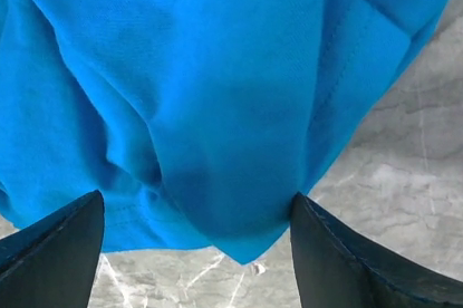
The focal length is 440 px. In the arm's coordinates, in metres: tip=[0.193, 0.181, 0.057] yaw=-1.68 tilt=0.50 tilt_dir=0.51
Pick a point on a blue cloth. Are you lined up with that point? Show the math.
Blue cloth: pixel (175, 49)
Going straight down, the gripper lands at: (195, 205)
Offset right in the image ≈ -0.003 m
Offset up in the image ≈ 0.054 m
Image right, in the arm's axes = (cos(yaw), sin(yaw)) = (cos(-1.68), sin(-1.68)) = (-0.109, -0.994)
Image up, in the arm's axes = (-sin(yaw), cos(yaw)) = (0.994, -0.109)
Move = offset right × image right + offset up × image up = -0.003 × (-0.109, -0.994) + 0.054 × (0.994, -0.109) = (0.054, -0.003) m
New position = tip + move = (0.193, 0.181) + (0.054, -0.003) = (0.247, 0.178) m
Length of the move = √(0.054² + (-0.003)²) = 0.054 m
Lined up (within 0.02 m)? 0.054 ≥ 0.02, so no
